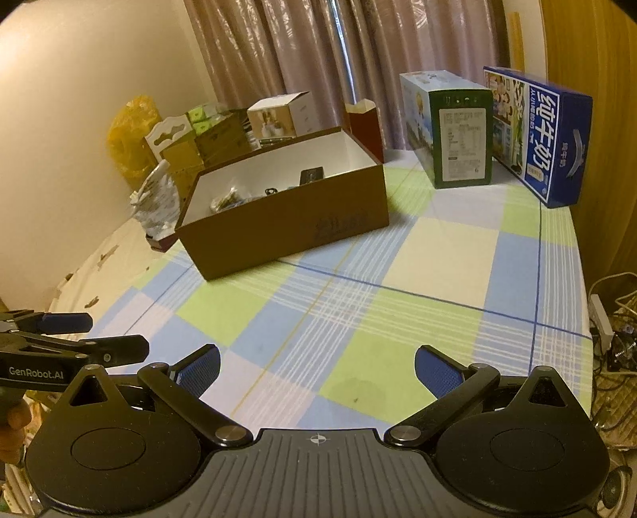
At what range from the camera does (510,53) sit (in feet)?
2.547

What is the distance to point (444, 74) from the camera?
1.675ft

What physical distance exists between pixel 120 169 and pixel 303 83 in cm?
118.2

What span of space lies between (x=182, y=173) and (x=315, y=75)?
905mm

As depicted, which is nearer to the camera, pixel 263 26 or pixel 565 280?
pixel 565 280

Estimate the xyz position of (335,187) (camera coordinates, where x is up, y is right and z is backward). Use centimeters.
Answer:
(13.0, 2.5, -42.5)

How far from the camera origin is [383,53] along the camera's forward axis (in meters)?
1.118

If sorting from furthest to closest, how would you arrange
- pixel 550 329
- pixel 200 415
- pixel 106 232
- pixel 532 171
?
1. pixel 106 232
2. pixel 532 171
3. pixel 550 329
4. pixel 200 415

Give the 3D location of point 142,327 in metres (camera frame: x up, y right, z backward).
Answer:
(-0.090, -0.305, -0.449)

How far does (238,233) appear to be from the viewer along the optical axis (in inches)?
17.63

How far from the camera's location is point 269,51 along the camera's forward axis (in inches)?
52.03

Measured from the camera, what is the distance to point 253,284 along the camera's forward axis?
46.9 centimetres

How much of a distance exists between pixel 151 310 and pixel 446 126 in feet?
2.044

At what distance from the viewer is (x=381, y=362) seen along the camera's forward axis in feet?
1.056

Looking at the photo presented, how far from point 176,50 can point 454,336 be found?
2.236 meters

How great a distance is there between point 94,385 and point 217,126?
4.792 ft

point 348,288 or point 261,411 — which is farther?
point 348,288

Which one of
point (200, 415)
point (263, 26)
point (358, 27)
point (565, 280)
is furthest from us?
point (263, 26)

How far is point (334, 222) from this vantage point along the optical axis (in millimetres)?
466

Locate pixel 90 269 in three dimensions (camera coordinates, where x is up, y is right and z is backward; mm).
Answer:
(34, -1251, -1286)

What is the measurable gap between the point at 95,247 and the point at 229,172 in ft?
4.602

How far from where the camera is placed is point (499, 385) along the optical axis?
0.077 metres

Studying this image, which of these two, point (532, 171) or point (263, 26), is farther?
point (263, 26)
